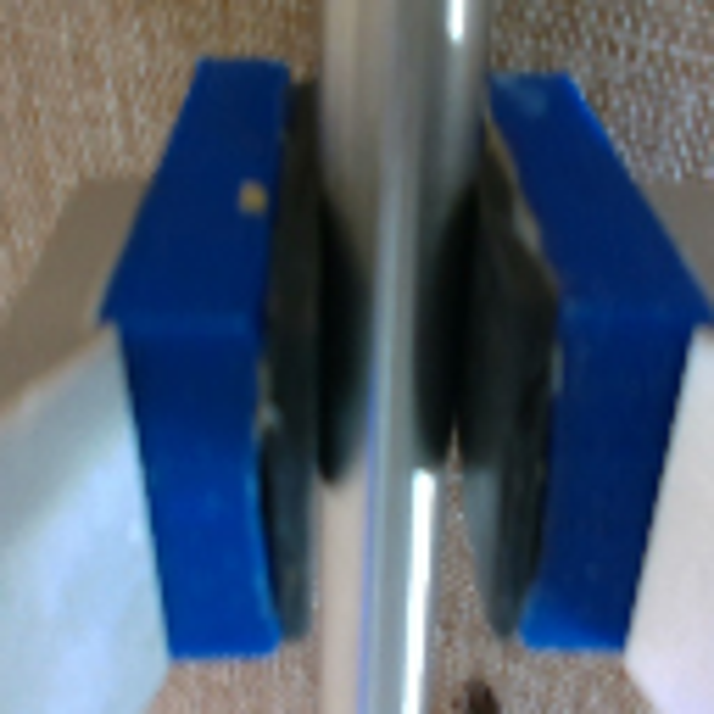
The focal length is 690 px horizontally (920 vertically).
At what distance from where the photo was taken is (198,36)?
9.5cm

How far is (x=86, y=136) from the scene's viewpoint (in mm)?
101

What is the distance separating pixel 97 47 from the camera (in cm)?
9.7

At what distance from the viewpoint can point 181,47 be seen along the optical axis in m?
0.10

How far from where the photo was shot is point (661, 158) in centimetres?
9.1

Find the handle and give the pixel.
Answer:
[398, 337]
